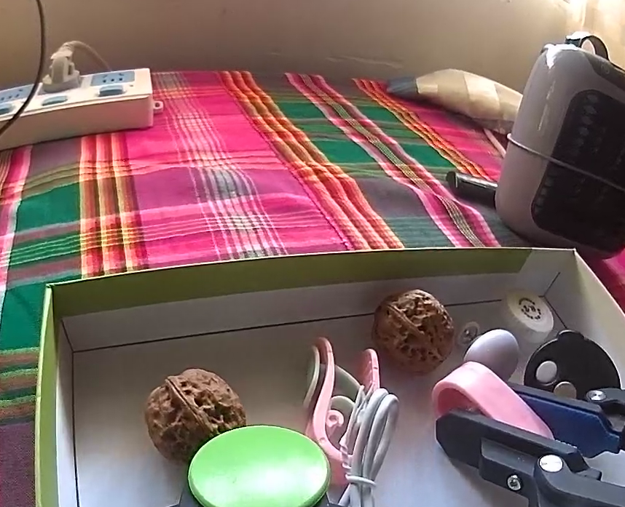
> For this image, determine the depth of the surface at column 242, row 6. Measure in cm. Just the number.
44.9
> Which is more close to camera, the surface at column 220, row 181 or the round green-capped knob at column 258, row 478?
round green-capped knob at column 258, row 478
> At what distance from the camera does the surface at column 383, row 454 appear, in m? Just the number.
0.117
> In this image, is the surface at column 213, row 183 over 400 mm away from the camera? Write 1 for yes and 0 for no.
0
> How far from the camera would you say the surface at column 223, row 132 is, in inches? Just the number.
12.2
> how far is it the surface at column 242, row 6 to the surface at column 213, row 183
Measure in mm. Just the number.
316
